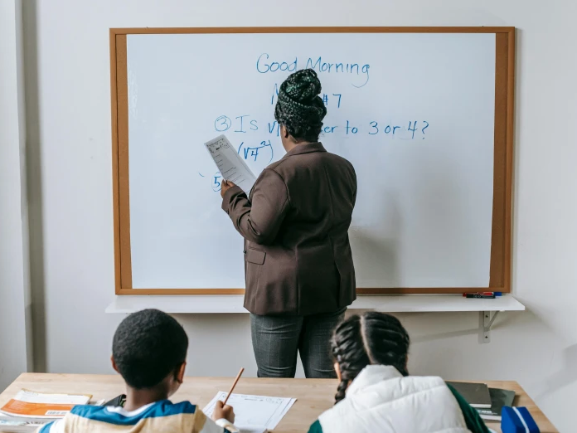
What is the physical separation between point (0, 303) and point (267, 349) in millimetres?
1262

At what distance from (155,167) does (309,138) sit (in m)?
0.81

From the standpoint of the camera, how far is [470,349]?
2.60m

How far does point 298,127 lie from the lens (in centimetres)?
195

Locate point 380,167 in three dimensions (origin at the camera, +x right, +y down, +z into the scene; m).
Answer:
(0.38, -0.20, 2.48)

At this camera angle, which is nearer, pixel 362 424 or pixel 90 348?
pixel 362 424

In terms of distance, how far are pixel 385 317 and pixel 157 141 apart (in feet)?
4.93

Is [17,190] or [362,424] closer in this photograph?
[362,424]

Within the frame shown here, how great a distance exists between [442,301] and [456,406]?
4.64 ft

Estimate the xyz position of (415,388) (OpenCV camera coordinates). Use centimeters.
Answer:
(23, 31, 110)

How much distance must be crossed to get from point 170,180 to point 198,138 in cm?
21

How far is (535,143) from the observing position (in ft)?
8.15

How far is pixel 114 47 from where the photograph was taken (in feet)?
7.99

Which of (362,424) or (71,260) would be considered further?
(71,260)

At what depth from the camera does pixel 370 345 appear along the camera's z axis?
1.25 m

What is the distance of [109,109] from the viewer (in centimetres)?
249

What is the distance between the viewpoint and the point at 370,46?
243 centimetres

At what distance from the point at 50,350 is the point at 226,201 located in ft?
3.86

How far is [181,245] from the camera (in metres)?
2.53

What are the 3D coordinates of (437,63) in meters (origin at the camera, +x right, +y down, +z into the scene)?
(0.60, -0.62, 2.44)

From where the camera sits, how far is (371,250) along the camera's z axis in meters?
2.52
